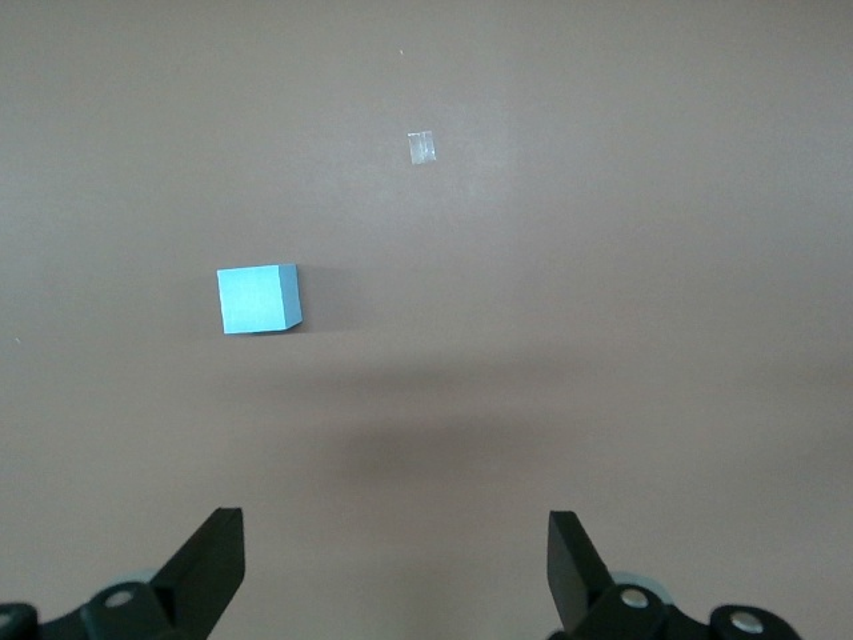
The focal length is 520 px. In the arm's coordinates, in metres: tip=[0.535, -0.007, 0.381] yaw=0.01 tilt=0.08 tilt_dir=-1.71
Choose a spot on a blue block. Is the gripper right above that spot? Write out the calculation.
Blue block: pixel (259, 296)
Where the gripper would land: (425, 323)
Error right in the image ≈ -0.155 m
Error up in the image ≈ 0.039 m
Image right, in the arm's axes = (cos(yaw), sin(yaw)) = (cos(0.01), sin(0.01)) = (1.000, 0.010)
Image up, in the arm's axes = (-sin(yaw), cos(yaw)) = (-0.010, 1.000)
Move = error right * image right + error up * image up = -0.155 * (1.000, 0.010) + 0.039 * (-0.010, 1.000) = (-0.155, 0.037) m
Target = tip + move = (0.535, -0.007) + (-0.155, 0.037) = (0.380, 0.030) m
Length of the move = sqrt((-0.155)^2 + 0.037^2) = 0.159 m
Lined up (within 0.02 m)? 0.159 >= 0.02, so no
